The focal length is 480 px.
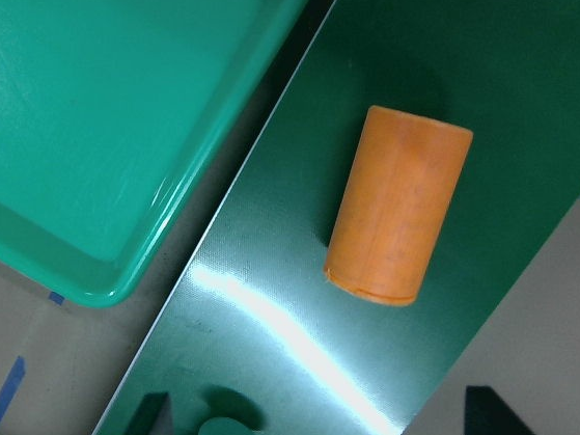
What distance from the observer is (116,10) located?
0.907 feet

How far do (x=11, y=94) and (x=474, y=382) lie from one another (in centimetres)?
35.7

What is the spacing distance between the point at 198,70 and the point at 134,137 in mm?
57

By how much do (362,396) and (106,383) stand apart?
18.9 centimetres

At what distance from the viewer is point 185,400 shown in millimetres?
262

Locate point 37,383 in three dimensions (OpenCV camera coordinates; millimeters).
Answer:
(-181, 119, 339)

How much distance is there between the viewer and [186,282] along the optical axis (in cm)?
24.9

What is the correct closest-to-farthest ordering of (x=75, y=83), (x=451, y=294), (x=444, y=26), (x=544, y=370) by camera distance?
(x=444, y=26) → (x=451, y=294) → (x=75, y=83) → (x=544, y=370)

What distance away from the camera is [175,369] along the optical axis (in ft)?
0.850

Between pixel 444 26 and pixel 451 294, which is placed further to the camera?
pixel 451 294

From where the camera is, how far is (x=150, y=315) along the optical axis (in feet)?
1.076

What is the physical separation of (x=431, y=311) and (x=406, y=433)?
5.76 inches

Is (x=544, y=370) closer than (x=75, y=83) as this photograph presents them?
No

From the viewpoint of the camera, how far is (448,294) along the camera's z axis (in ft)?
0.817

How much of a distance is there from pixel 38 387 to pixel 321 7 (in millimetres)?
319

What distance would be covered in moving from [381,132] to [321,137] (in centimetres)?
3.6

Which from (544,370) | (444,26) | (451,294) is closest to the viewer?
(444,26)

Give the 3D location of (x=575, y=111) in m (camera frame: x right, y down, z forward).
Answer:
(0.133, -0.049, 0.227)

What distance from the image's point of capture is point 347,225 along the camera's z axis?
218 millimetres

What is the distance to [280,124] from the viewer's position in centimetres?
23.0

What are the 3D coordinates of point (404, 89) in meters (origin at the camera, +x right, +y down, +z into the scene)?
(0.053, -0.059, 0.227)

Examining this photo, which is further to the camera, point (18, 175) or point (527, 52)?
point (18, 175)

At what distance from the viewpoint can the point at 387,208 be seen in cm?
20.4
